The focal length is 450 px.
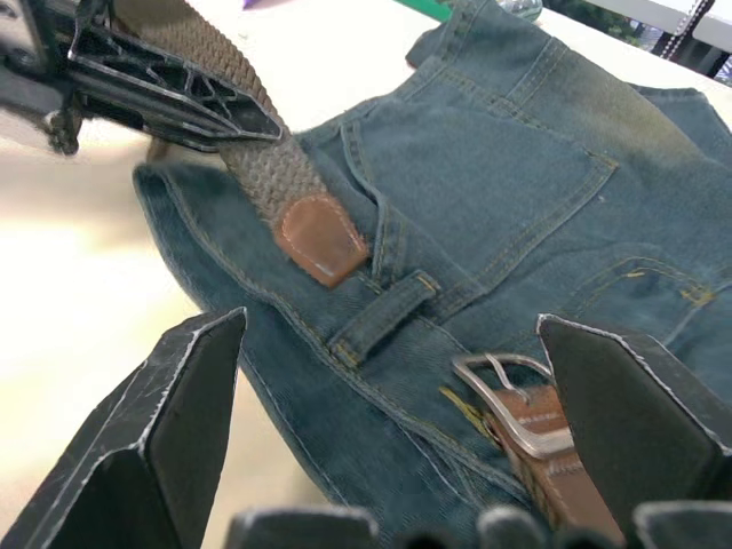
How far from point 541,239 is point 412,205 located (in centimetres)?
6.8

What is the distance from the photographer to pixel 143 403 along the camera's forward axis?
0.063m

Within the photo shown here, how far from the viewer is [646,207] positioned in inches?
10.24

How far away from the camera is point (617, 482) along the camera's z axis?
7.6 cm

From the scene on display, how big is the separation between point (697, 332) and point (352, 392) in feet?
0.535

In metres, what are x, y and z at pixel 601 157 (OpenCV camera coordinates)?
(0.151, -0.074, 0.287)

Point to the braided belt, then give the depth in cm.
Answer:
(257,160), 18.5 cm

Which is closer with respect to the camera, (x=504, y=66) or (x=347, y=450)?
(x=347, y=450)

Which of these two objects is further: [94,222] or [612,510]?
[94,222]

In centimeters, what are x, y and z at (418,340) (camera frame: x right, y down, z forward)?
(2.0, 2.7, 17.7)

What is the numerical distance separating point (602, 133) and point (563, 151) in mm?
36

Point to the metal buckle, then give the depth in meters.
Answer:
[514,395], 0.159 meters

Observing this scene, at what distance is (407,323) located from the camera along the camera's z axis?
183mm

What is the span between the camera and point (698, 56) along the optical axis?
1.784ft

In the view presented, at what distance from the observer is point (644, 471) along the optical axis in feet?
0.229

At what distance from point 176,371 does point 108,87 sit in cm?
13.1

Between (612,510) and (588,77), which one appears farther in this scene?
(588,77)

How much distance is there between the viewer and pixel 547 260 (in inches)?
8.55

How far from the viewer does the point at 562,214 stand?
0.245 meters
